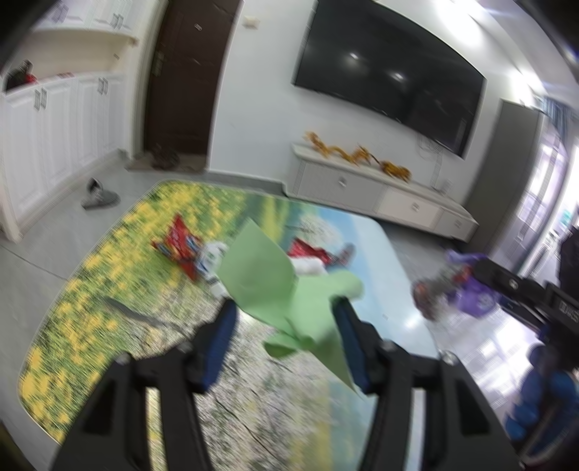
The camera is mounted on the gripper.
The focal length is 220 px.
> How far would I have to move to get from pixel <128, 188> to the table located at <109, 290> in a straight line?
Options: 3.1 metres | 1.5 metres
1.5 metres
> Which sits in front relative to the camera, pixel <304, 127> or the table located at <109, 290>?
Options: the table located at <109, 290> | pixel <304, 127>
the table located at <109, 290>
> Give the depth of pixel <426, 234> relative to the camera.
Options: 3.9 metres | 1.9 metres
1.9 metres
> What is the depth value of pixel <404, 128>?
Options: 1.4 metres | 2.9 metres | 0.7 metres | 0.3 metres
1.4 metres
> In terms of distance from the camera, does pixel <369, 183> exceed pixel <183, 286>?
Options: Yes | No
Yes
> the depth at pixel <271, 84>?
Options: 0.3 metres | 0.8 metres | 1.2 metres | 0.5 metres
1.2 metres
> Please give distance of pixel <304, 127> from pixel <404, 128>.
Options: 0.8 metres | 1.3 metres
0.8 metres
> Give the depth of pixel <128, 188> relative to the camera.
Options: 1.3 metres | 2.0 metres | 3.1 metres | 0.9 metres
1.3 metres
